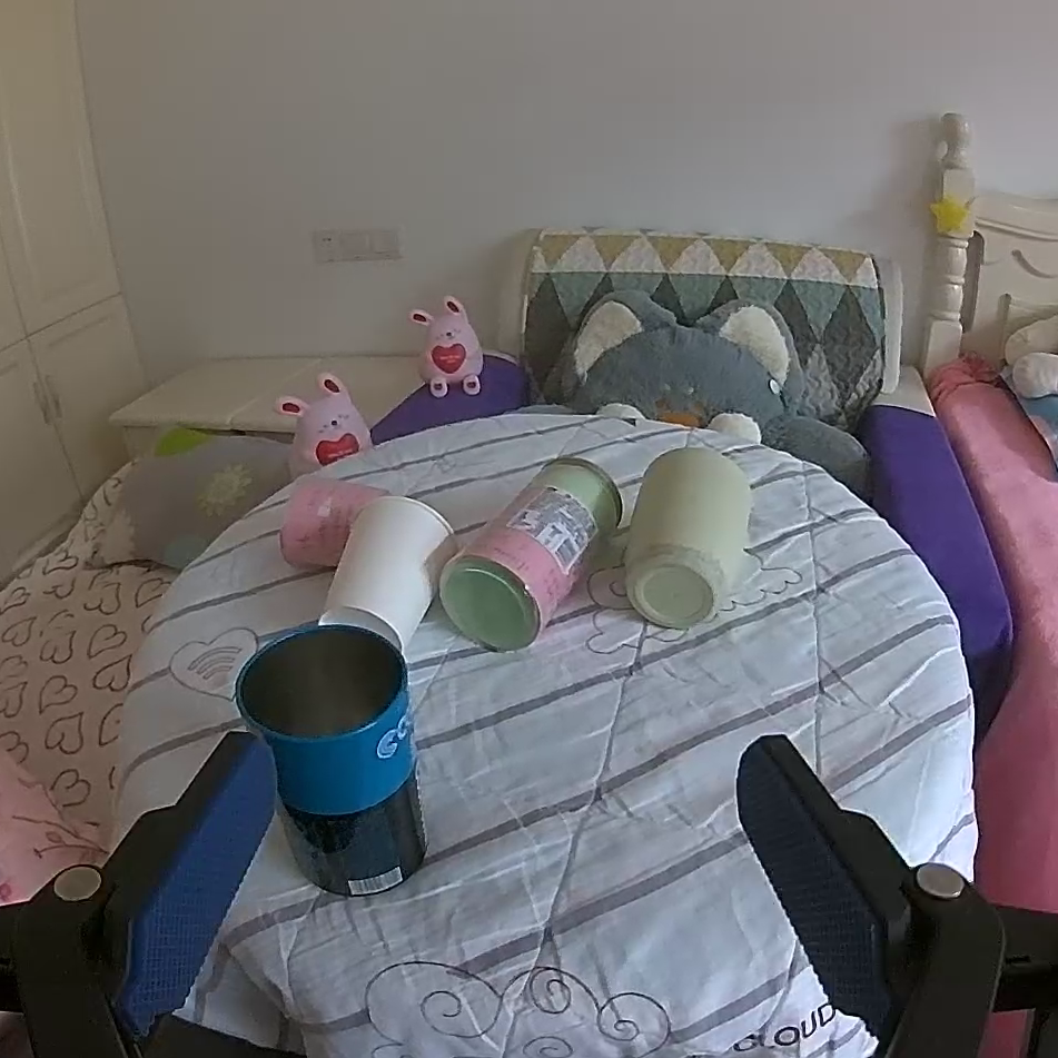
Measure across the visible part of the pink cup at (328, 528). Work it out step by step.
Physical size ≈ 6.3 cm
Edges: (318, 566), (341, 480)
Size in pixels = √((341 - 318)² + (566 - 480)²) = 89 px
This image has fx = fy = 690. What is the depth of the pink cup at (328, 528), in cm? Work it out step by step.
Distance = focal length · physical size / size in pixels = 690 · 6.3 / 89 = 48.8 cm
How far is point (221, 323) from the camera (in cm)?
179.5
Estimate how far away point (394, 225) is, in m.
1.450
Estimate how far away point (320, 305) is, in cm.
165.0
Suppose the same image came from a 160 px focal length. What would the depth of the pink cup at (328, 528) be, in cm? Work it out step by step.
Distance = focal length · physical size / size in pixels = 160 · 6.3 / 89 = 11.3 cm
